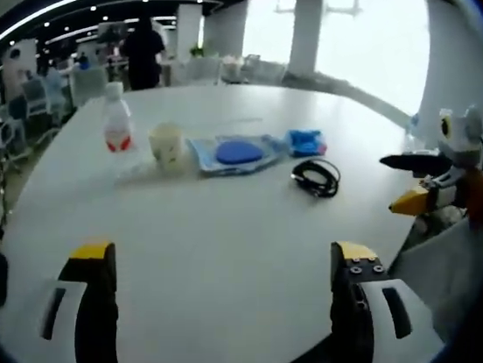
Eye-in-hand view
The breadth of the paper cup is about 2.1 inches.
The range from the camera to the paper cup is 11.4 inches.
